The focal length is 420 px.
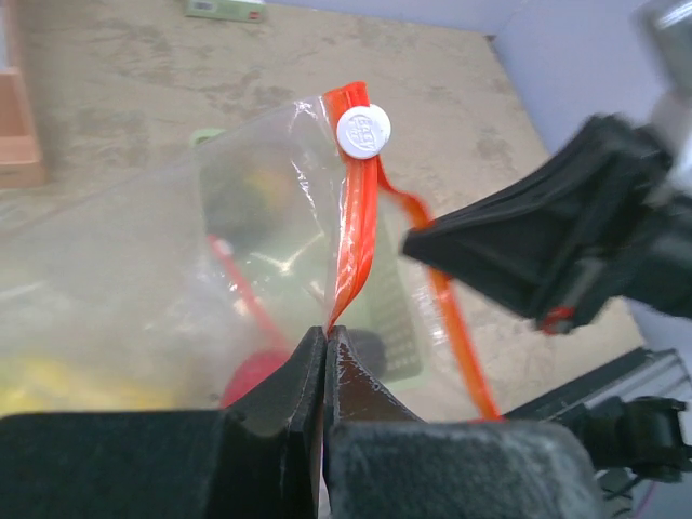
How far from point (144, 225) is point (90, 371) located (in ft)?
0.511

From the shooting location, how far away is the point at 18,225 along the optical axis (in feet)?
1.330

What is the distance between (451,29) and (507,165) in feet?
1.080

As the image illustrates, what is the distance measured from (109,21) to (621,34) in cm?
80.4

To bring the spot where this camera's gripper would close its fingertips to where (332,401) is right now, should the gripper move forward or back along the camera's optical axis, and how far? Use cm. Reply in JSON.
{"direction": "back", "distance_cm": 6.7}

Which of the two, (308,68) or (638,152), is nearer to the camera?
(638,152)

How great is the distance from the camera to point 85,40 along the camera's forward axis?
1.677 ft

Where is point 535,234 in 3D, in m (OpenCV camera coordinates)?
(0.092, -0.015, 0.209)

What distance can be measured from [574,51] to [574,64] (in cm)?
2.3

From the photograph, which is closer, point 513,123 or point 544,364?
point 544,364

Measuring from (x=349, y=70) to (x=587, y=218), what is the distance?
0.587m

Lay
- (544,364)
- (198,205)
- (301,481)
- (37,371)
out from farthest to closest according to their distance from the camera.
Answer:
(544,364) > (198,205) > (37,371) > (301,481)

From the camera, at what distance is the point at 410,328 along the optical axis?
447 mm

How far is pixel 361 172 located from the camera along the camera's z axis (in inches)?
5.11

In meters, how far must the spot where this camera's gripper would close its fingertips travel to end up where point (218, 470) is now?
0.115

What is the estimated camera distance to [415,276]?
575 millimetres

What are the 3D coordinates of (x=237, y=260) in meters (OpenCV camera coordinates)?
(-0.125, -0.003, 0.459)

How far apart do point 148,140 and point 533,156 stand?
66.5 centimetres

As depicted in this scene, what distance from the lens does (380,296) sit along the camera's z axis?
0.497 metres

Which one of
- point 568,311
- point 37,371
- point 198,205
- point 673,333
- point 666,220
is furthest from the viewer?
point 673,333

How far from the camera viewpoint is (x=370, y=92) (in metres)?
0.680

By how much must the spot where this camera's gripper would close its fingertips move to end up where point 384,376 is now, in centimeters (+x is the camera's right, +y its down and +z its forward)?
(4.4, 9.9, 31.2)

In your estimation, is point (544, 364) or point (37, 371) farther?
point (544, 364)

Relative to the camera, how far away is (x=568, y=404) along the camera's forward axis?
603 millimetres

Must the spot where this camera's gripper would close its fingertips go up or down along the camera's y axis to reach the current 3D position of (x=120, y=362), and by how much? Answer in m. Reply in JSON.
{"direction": "down", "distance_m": 0.067}

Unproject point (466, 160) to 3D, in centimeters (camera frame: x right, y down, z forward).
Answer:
(19.6, -17.4, 71.3)

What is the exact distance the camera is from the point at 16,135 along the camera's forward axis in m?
0.430
